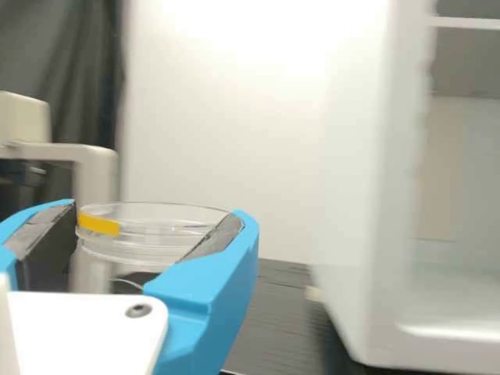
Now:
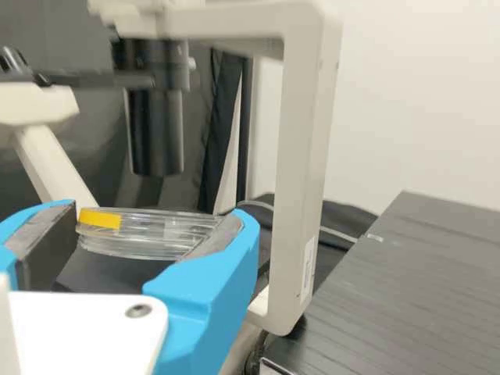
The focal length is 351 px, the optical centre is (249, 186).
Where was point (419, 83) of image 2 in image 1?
[242, 180]
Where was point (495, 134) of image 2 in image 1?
[293, 213]
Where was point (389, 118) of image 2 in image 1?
[226, 205]
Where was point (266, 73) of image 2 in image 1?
[132, 174]
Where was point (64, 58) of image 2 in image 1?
out of view
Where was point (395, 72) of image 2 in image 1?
[226, 172]
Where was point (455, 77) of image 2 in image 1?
[263, 176]
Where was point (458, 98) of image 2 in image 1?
[268, 190]
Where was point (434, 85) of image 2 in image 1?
[252, 181]
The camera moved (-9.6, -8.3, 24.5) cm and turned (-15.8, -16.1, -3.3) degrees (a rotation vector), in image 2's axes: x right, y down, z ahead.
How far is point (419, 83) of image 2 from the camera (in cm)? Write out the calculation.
Same point in image 1: (242, 180)
Lens distortion: small
Corrected for the turn = (242, 180) rotated by (15.8, 16.1, 3.3) degrees = (349, 80)
Shift in x = 349 - 419 = -70 px
Pixels from centre = 349 - 249 = 100 px
Depth = (focal length * move right - pixels from centre * move ahead) / shift = (351 * (-9.6) - 100 * 24.5) / (-70) = (-3369.6 - 2450) / (-70) = -5819.6 / (-70) = 83.1 cm
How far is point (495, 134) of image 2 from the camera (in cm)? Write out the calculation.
Same point in image 1: (293, 213)
Lens distortion: small
Corrected for the turn = (293, 213) rotated by (15.8, 16.1, 3.3) degrees = (403, 119)
Shift in x = 403 - 495 = -92 px
Pixels from centre = 403 - 249 = 154 px
Depth = (focal length * move right - pixels from centre * move ahead) / shift = (351 * (-9.6) - 154 * 24.5) / (-92) = (-3369.6 - 3773) / (-92) = -7142.6 / (-92) = 77.6 cm
